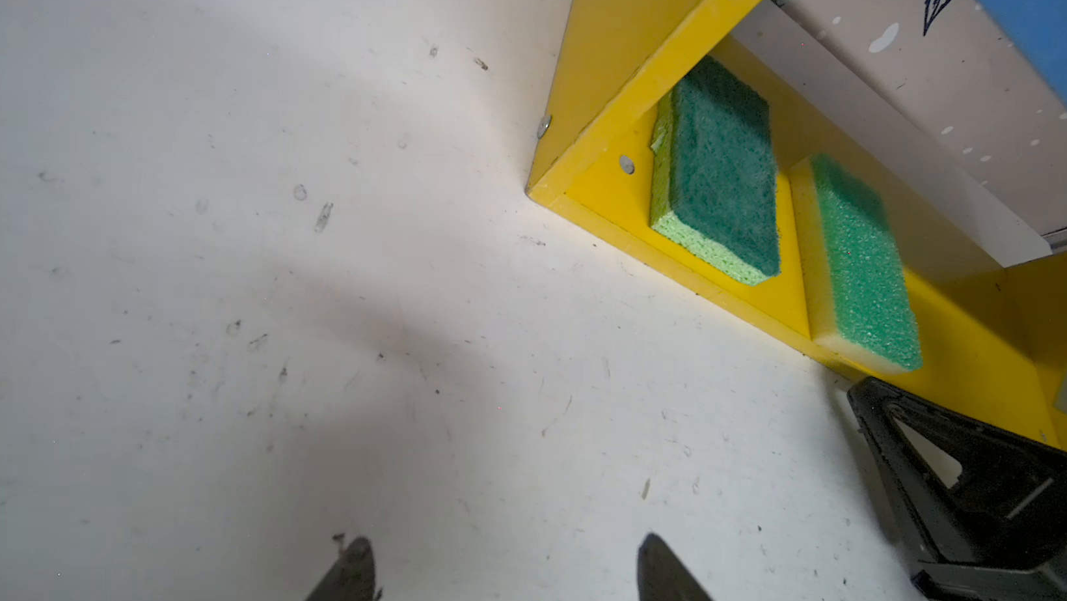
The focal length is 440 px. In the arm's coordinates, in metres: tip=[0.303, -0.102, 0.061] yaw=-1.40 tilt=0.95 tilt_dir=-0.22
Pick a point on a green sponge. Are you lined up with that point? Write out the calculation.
Green sponge: at (864, 325)
Going straight down, the gripper lands at: (429, 535)
Offset right in the picture ≈ 0.225 m
Offset up in the picture ≈ 0.089 m
Picture right, in the arm's axes = (cos(yaw), sin(yaw)) = (cos(-1.40), sin(-1.40)) = (0.170, -0.985)
Picture up, in the arm's axes = (-sin(yaw), cos(yaw)) = (0.985, 0.170)
Move = offset right * picture right + offset up * picture up = 0.225 * (0.170, -0.985) + 0.089 * (0.985, 0.170) = (0.126, -0.206) m
New position = tip + move = (0.303, -0.102) + (0.126, -0.206) = (0.429, -0.308) m
Length of the move = sqrt(0.126^2 + (-0.206)^2) = 0.241 m
Lined up (within 0.02 m)? 0.241 >= 0.02, so no
